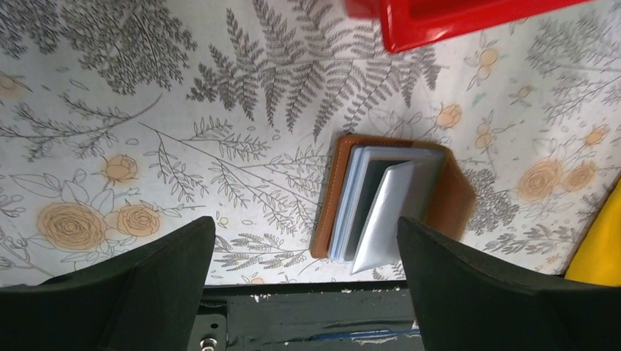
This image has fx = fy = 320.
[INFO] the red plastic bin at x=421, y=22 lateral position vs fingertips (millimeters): right by 41
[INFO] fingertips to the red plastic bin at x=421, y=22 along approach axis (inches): 1.3
